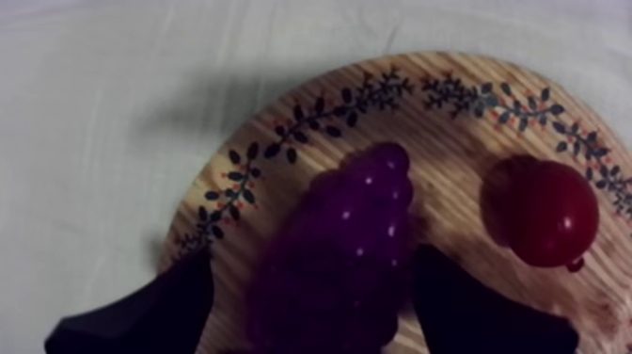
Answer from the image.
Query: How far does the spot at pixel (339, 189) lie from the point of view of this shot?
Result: About 14.3 centimeters
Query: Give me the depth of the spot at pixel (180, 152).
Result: About 19.1 centimeters
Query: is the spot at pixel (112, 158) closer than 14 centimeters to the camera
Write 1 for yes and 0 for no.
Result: 0
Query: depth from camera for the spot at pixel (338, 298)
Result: About 12.8 centimeters
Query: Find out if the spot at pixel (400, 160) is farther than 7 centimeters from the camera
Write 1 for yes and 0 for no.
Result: 1
